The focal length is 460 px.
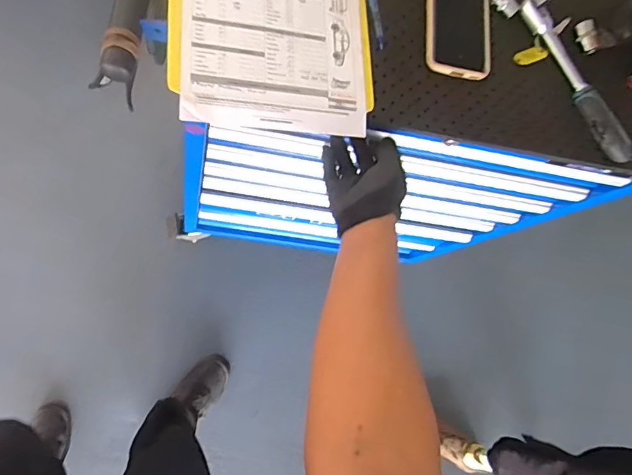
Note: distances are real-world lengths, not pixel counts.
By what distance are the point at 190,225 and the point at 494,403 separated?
1.165 meters

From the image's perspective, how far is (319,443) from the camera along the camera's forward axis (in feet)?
1.162

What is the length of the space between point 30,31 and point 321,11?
118.9 centimetres

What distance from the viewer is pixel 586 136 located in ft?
2.024

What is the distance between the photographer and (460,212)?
3.323ft

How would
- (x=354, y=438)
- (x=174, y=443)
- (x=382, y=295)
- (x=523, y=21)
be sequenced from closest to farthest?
1. (x=354, y=438)
2. (x=382, y=295)
3. (x=523, y=21)
4. (x=174, y=443)

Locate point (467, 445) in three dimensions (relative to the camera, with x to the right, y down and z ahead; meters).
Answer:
(0.445, 0.613, 1.414)

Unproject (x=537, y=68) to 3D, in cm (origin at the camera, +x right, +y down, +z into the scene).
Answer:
(29.0, -22.3, 62.5)

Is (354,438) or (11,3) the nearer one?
(354,438)

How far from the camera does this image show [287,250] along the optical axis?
1387 mm

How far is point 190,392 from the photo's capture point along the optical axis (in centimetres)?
127.1

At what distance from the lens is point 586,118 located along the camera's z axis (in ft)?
2.015

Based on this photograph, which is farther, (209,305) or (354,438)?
(209,305)

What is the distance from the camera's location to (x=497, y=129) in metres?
0.593

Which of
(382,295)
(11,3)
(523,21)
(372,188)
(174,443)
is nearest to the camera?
(382,295)

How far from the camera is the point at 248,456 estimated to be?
128.1 centimetres

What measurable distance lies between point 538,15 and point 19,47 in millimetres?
1390

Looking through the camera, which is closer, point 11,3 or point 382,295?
point 382,295

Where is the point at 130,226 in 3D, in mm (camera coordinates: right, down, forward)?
(-589, -36, 1422)

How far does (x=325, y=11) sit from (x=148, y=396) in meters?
1.211

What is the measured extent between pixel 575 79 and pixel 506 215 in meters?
0.370

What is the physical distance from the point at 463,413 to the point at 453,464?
228 mm

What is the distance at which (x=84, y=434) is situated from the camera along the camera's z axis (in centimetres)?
128.9
